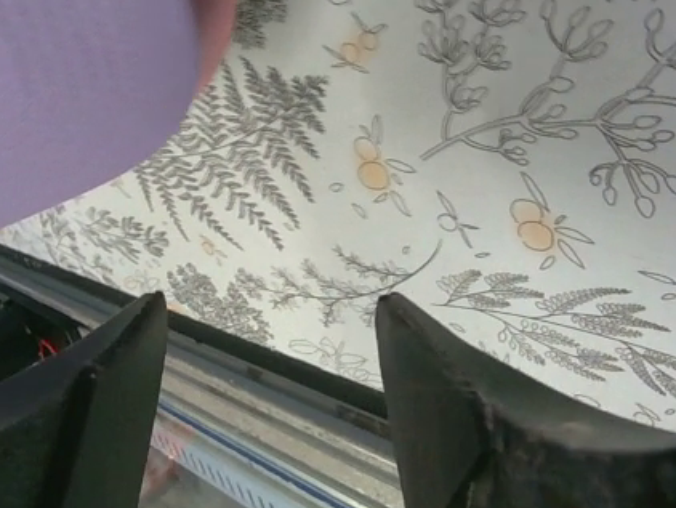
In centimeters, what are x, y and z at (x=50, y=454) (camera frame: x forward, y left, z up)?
(7.4, 3.5, -2.4)

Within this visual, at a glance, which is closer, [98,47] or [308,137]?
[98,47]

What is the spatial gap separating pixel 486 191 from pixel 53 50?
0.421 feet

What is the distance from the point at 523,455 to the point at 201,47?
125 millimetres

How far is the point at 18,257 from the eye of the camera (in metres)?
0.551

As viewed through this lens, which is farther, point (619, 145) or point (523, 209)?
point (523, 209)

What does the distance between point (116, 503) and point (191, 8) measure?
105 mm

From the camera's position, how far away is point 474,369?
9.9 centimetres

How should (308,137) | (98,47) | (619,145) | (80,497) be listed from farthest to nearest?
(308,137) → (619,145) → (98,47) → (80,497)

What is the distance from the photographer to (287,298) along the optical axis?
295mm

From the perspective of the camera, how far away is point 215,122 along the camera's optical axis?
259 mm

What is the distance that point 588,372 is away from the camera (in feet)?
0.684

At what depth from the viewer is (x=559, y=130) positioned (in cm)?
17.1

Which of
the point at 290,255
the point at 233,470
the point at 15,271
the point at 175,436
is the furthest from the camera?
the point at 15,271

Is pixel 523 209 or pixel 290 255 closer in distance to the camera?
pixel 523 209

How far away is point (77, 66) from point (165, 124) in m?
0.034

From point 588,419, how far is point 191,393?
377mm

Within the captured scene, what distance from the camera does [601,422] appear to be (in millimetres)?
79

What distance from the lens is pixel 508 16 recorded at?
163mm

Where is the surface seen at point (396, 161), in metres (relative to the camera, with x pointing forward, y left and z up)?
(0.211, -0.019, 0.031)

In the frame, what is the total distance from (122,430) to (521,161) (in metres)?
0.130

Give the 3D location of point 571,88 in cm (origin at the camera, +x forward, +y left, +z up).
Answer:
(16.4, -5.9, 4.2)

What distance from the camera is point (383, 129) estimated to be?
0.207 m
